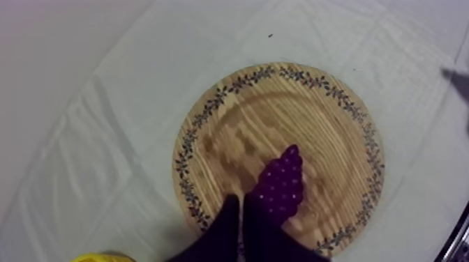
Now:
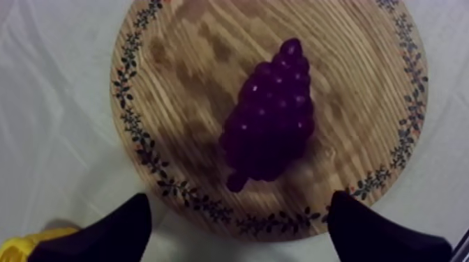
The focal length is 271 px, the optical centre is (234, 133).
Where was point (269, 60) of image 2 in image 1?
[279, 156]
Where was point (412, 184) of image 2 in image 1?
[373, 236]
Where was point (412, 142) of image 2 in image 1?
[372, 208]
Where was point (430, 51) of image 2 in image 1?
[388, 146]
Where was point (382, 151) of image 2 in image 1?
[349, 214]
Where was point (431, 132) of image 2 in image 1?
[387, 201]
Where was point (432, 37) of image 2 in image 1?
[390, 136]
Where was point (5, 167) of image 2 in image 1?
[65, 206]
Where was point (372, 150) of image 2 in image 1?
[343, 213]
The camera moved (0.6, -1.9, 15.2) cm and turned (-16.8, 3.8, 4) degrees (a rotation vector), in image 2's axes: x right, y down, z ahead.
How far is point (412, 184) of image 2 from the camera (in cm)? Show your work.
Match in image 1: (373, 236)
Lens distortion: too large to triangulate
Depth ≈ 23.0 cm
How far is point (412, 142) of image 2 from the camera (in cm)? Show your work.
Match in image 1: (372, 208)
Lens distortion: too large to triangulate
Depth ≈ 22.2 cm
